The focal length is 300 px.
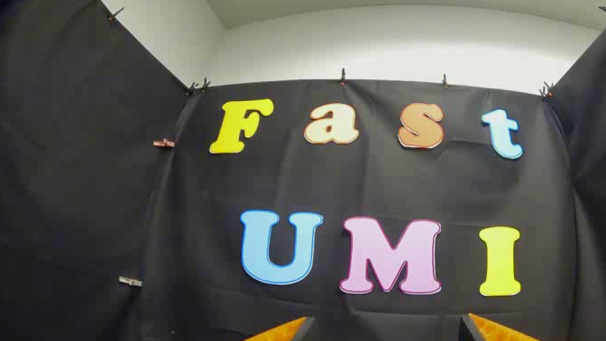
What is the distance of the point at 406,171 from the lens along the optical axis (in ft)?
3.641

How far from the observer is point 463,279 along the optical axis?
33.68 inches

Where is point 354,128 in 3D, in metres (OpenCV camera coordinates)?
(0.220, -0.211, 1.268)

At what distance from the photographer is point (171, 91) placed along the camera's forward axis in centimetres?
147.4

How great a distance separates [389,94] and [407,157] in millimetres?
408

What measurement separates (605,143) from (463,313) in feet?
2.941

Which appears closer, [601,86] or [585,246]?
[601,86]

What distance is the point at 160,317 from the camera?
998mm

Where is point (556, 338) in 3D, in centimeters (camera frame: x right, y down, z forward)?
(86.7, 71.2, 59.5)

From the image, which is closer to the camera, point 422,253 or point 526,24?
point 422,253

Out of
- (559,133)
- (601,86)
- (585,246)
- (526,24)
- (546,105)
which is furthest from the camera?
(526,24)

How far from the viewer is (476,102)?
1.185 metres

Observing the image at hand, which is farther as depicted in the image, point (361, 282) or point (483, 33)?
point (483, 33)

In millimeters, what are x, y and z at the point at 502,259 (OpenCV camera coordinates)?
(708, 371, 844)

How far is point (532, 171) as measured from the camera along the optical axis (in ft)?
3.113

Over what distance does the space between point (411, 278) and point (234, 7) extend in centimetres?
243.9

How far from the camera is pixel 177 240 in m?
1.172

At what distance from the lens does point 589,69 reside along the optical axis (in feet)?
2.156

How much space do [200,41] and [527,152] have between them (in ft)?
7.398

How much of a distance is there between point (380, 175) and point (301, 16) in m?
1.653

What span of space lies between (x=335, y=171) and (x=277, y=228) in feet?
1.123

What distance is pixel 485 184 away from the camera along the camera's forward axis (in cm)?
99.7

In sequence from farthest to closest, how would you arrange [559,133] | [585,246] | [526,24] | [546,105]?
[526,24] > [546,105] > [559,133] > [585,246]
